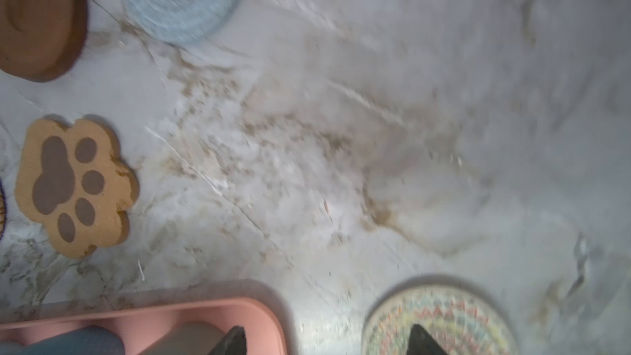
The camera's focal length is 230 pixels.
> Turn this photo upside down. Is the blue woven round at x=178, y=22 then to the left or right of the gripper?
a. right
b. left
a
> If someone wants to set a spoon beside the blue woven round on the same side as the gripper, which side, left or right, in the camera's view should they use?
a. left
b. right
b
